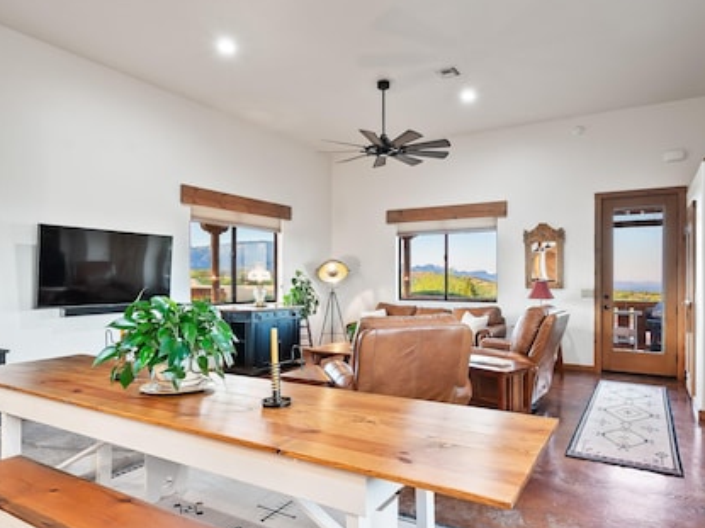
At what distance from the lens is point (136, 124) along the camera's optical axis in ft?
17.2

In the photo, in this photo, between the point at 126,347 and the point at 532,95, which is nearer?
the point at 126,347

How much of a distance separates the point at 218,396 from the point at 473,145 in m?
5.92

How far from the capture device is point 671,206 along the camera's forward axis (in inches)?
221

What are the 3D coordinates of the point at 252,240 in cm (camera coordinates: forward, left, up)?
(685, 137, 31)

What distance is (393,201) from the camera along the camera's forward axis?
25.0 ft

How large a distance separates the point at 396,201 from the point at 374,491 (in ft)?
21.5

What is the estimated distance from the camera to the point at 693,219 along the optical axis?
469 cm

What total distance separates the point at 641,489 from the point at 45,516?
287 centimetres

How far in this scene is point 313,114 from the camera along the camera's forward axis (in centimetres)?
619

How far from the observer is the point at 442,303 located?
7.13 metres

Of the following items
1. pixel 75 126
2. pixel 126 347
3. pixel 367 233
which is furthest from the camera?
pixel 367 233

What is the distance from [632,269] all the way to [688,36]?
2.72 metres

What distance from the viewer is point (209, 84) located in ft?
17.6

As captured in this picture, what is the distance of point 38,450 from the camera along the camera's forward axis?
3359 millimetres

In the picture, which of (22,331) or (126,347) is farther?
(22,331)

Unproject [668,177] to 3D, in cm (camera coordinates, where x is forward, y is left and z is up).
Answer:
(565, -376, 102)

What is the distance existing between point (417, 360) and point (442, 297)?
14.7ft

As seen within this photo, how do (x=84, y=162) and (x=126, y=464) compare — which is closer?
(x=126, y=464)

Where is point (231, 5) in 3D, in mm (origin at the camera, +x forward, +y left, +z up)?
(3820, 903, 1947)

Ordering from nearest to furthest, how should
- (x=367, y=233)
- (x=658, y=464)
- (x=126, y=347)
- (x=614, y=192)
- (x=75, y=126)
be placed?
(x=126, y=347)
(x=658, y=464)
(x=75, y=126)
(x=614, y=192)
(x=367, y=233)

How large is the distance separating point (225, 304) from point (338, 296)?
7.01ft

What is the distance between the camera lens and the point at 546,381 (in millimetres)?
4333
